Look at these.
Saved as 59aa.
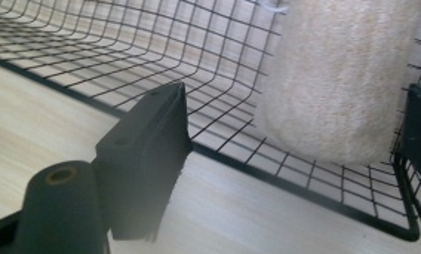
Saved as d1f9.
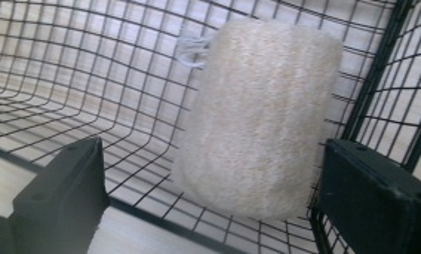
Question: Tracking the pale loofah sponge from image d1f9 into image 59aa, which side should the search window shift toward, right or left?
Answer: right

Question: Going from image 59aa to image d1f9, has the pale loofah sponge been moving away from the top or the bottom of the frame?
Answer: the top

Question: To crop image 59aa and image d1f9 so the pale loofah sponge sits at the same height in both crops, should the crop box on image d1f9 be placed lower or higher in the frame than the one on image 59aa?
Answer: lower

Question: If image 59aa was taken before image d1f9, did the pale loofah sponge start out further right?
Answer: yes

